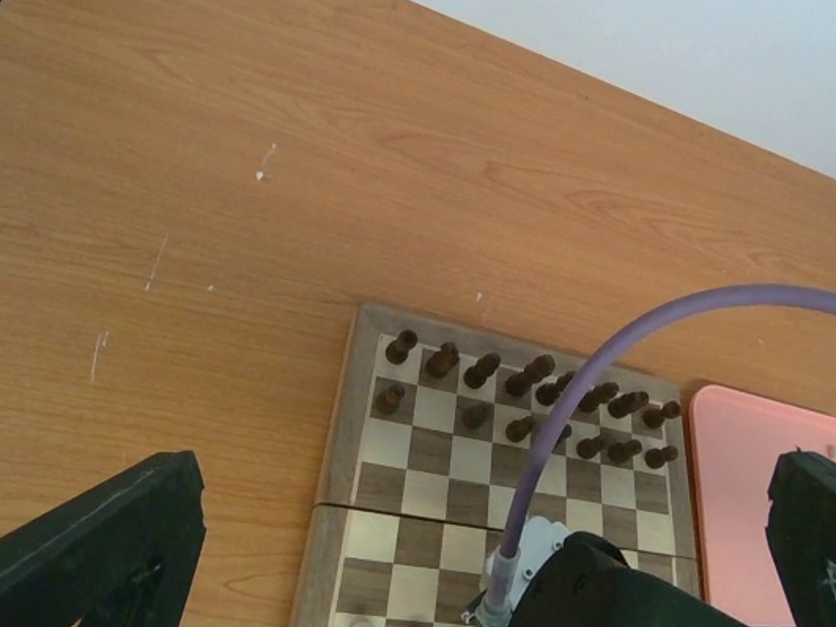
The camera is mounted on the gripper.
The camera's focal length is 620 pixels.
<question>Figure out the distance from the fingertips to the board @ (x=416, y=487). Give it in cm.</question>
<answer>About 33.6 centimeters</answer>
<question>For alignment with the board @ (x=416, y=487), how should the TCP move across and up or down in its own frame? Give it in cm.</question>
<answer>4.6 centimeters to the left and 23.2 centimeters down</answer>
